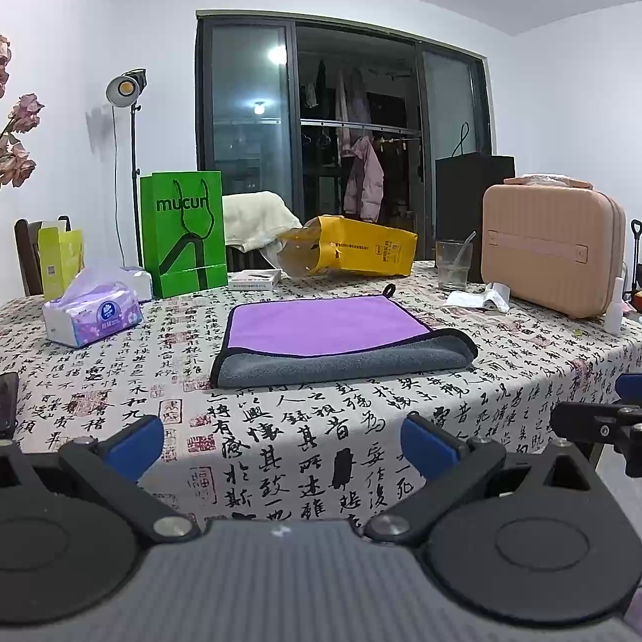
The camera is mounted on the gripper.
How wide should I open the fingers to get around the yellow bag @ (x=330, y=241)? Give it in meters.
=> 0.112m
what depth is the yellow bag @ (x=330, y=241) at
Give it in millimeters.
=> 730mm
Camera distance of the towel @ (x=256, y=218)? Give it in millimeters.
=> 1671mm
